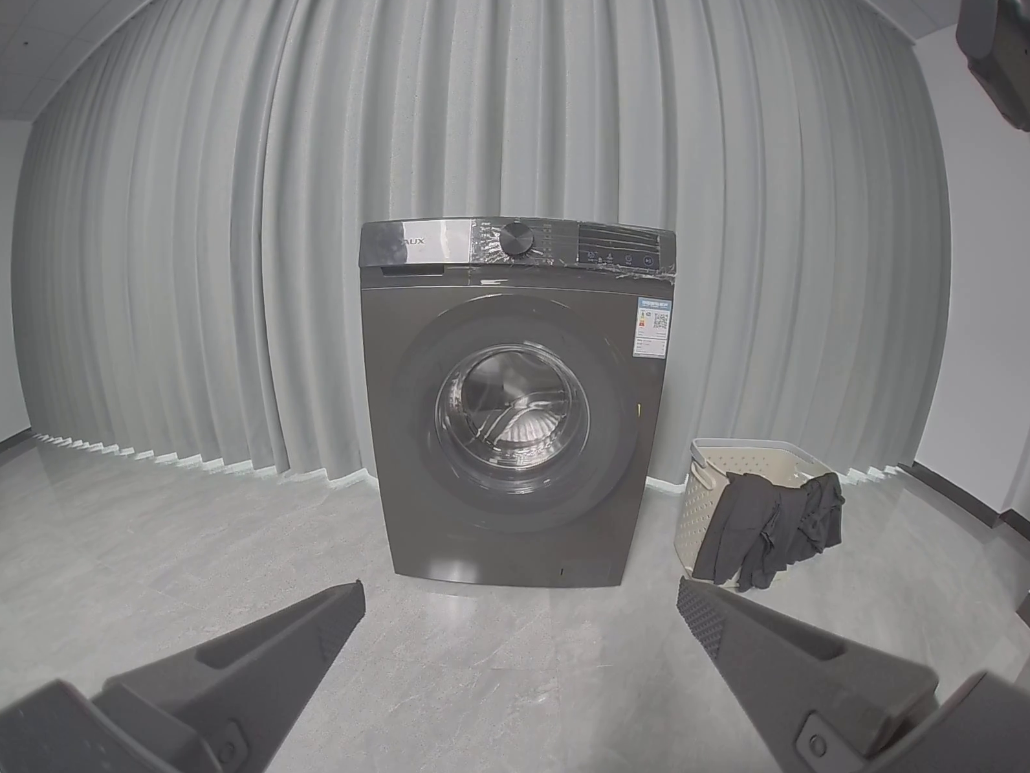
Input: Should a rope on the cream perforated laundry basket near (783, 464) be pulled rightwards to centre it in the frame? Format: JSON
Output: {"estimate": "no"}
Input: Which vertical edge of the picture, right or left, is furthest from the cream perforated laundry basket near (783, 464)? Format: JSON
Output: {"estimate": "left"}
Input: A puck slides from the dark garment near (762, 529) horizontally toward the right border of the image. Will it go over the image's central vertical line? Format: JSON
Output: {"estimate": "no"}
